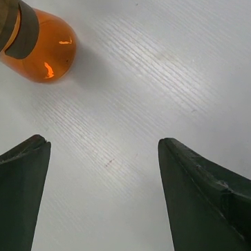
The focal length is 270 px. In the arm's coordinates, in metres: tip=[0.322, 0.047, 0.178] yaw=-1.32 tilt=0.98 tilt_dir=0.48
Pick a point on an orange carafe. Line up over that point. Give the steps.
Orange carafe: pixel (41, 48)
Going straight down, the gripper lands at: (153, 135)
Error right in the image ≈ -0.109 m
Error up in the image ≈ 0.093 m
Image right, in the arm's axes = (cos(yaw), sin(yaw)) = (cos(-1.32), sin(-1.32)) = (0.248, -0.969)
Image up, in the arm's axes = (-sin(yaw), cos(yaw)) = (0.969, 0.248)
Move = error right · image right + error up · image up = -0.109 · (0.248, -0.969) + 0.093 · (0.969, 0.248) = (0.063, 0.129) m
New position = tip + move = (0.322, 0.047) + (0.063, 0.129) = (0.385, 0.176) m
Length of the move = √(0.063² + 0.129²) = 0.144 m
Lined up already (within 0.02 m)? 0.144 ≥ 0.02, so no
